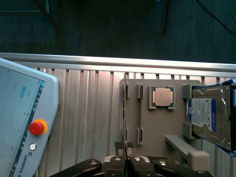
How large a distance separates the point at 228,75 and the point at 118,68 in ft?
0.957

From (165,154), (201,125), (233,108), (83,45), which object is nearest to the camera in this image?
(233,108)

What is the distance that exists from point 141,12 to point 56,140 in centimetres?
125.9

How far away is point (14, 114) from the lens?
351mm

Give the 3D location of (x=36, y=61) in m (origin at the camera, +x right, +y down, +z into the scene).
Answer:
(-0.221, -0.077, 0.393)

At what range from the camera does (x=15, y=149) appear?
1.137 ft

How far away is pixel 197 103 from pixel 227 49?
127.4cm

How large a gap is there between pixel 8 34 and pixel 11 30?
0.044m

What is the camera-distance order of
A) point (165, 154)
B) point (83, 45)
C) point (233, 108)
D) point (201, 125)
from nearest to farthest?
point (233, 108) < point (201, 125) < point (165, 154) < point (83, 45)

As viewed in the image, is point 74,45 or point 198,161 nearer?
point 198,161

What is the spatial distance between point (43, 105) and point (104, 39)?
101.6 centimetres

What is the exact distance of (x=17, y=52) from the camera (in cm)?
123.1

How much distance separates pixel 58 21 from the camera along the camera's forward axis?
125.6cm

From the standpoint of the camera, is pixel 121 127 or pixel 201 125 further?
pixel 121 127

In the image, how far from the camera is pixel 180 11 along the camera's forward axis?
1.269m

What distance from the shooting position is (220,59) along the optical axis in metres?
1.237

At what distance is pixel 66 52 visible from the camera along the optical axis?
123.0 centimetres

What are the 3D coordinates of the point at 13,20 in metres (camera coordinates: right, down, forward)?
(-0.911, -0.609, 1.260)

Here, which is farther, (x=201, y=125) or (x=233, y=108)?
(x=201, y=125)

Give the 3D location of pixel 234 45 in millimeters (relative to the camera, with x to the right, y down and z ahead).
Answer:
(1018, -386, 1250)

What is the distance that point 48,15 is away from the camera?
3.691 feet

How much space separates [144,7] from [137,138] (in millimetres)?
1261

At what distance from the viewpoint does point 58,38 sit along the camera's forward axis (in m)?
1.241
